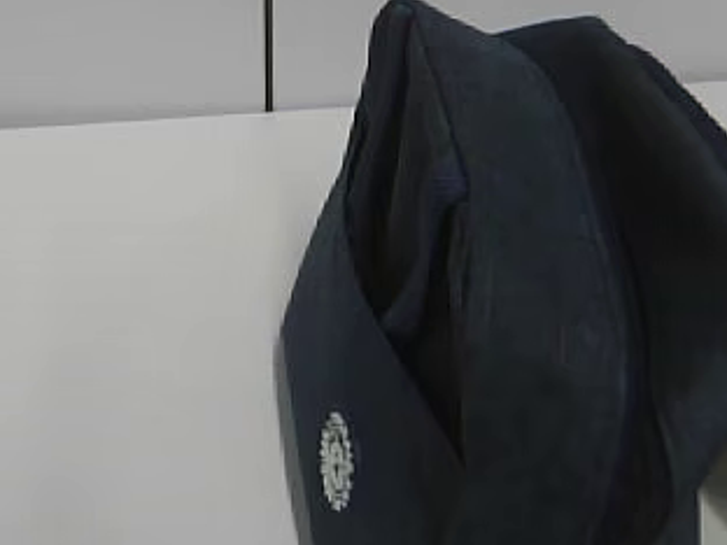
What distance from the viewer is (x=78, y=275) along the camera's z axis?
1.779 feet

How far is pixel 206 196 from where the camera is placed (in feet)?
1.913

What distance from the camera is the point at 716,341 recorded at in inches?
13.16

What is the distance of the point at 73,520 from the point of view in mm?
449

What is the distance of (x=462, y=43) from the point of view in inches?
14.91

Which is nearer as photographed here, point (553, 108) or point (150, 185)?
point (553, 108)

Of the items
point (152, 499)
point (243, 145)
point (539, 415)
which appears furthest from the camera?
point (243, 145)

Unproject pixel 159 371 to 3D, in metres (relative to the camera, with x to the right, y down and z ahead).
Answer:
(-0.091, 0.044, 0.502)

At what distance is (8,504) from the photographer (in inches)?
17.84

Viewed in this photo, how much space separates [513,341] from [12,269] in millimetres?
307

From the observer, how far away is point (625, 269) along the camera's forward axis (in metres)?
0.350

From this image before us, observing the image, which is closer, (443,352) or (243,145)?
(443,352)

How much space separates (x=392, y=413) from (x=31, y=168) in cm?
30.5

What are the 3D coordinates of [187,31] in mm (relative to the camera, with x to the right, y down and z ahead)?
(-103, -141, 667)

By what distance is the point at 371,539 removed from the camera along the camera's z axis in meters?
0.386

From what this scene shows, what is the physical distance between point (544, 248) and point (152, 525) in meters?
0.206

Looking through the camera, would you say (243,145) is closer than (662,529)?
No

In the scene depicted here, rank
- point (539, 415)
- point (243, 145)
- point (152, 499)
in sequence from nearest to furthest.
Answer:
point (539, 415), point (152, 499), point (243, 145)

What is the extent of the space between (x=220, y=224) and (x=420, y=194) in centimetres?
22.3

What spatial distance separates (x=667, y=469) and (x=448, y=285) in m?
0.082

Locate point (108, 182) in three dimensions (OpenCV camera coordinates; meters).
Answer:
(-0.133, -0.047, 0.592)

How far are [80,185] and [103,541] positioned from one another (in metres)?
0.216

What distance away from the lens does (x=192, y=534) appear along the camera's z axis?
447 mm
